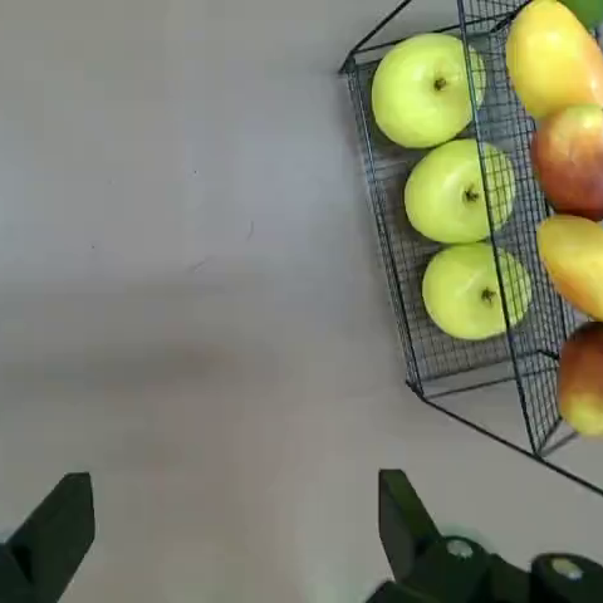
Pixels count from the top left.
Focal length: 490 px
Question: Determine the physical width of the green apple at (420, 88). I need it in m. Use a full sentence.
Answer: The span of the green apple at (420, 88) from edge to edge is 0.092 m.

